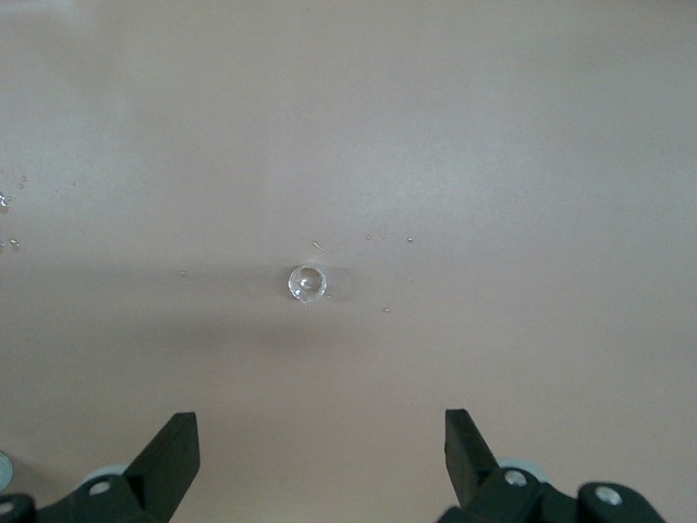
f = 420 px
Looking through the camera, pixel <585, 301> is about 64.6 centimetres away.
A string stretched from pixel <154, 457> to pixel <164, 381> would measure 58.5 centimetres.
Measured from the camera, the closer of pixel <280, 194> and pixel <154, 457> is pixel <154, 457>.
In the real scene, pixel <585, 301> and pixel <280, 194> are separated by 49.3 centimetres, point to point.
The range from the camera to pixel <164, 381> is 65.0 centimetres.
